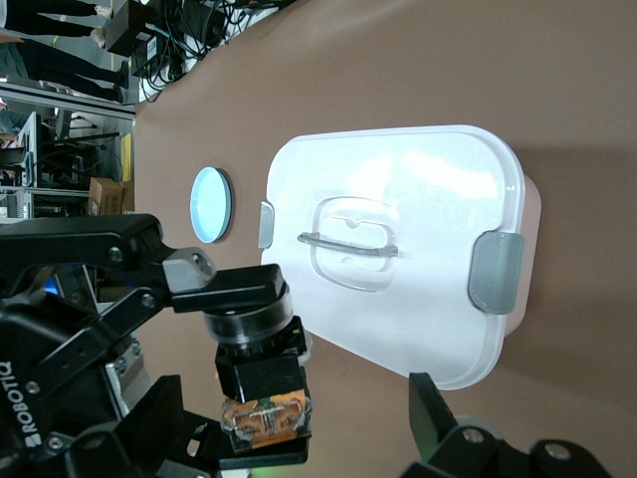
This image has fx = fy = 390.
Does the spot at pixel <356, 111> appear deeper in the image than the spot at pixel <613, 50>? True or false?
True.
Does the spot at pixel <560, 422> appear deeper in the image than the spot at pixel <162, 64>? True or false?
False.
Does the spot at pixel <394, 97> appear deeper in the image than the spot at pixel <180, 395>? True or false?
True.
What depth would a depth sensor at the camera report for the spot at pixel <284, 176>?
About 0.493 m.
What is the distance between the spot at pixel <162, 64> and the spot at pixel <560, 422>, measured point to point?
About 1.247 m.
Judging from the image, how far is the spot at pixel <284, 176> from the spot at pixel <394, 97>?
About 0.207 m.
